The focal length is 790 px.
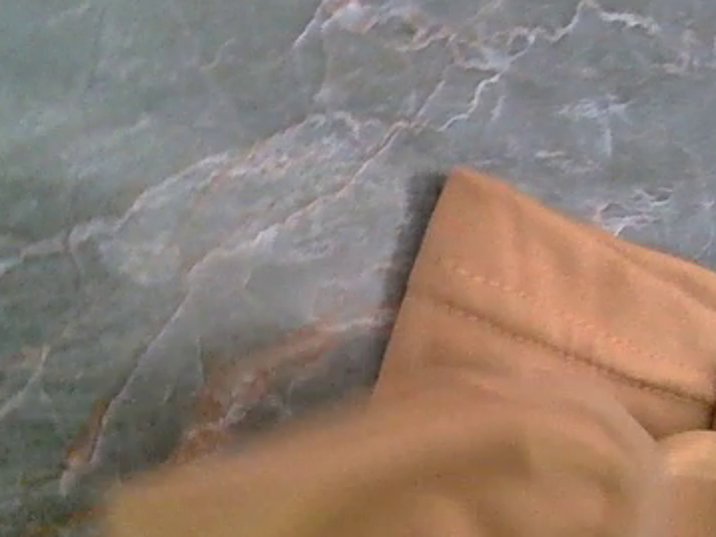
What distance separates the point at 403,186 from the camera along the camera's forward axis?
12.5cm

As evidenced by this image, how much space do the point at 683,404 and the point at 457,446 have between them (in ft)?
0.162

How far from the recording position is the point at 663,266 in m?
0.140

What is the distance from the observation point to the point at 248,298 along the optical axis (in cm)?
11.6

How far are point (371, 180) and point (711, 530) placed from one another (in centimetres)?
8.2

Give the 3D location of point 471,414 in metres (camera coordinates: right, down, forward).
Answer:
(0.017, 0.022, 0.117)

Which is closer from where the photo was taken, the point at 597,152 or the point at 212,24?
the point at 212,24

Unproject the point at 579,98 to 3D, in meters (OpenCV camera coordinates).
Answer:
(0.039, -0.030, 0.138)

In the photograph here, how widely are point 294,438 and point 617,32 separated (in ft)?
0.299

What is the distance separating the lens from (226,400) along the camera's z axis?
0.377ft

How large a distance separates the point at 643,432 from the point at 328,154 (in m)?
0.070

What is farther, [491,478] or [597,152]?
[597,152]

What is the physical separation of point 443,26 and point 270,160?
0.036m

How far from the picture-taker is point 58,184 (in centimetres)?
10.7

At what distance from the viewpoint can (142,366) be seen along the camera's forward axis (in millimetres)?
110

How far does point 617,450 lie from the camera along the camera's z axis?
12.3 centimetres

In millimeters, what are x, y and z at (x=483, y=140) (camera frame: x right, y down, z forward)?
(21, -21, 130)

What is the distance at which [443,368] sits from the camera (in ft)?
0.401

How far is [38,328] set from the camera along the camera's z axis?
0.106 meters

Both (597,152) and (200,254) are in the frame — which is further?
(597,152)

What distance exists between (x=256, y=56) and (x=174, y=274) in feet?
0.107
